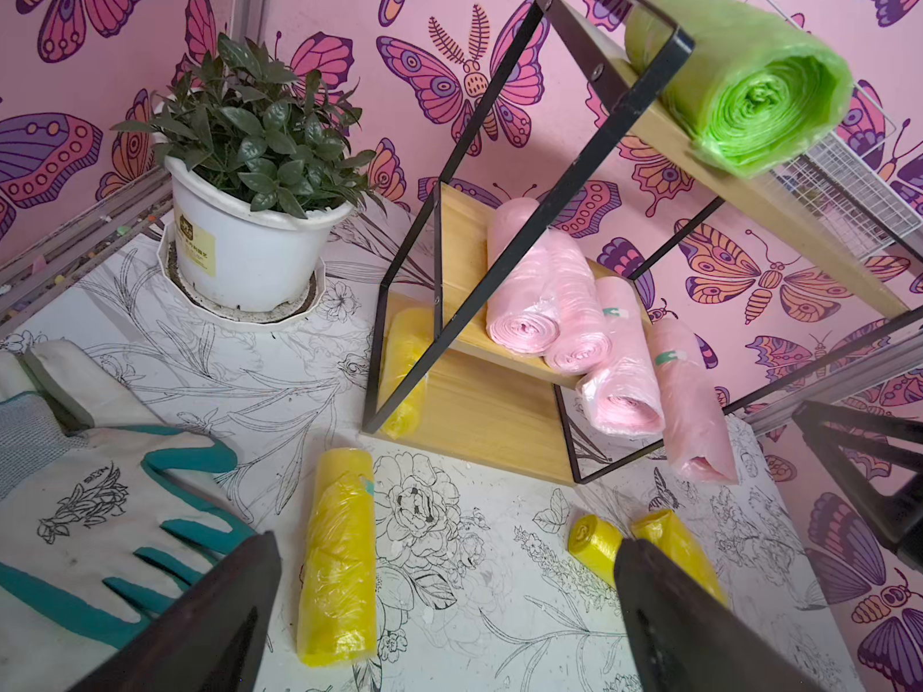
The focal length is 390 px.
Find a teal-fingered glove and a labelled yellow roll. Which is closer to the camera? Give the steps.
Teal-fingered glove: pixel (78, 527), depth: about 24.2 cm
Labelled yellow roll: pixel (593, 537), depth: about 42.2 cm
Depths: 24.2 < 42.2
Closer: teal-fingered glove
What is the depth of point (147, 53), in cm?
41.5
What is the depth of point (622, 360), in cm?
30.7
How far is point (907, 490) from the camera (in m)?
0.215
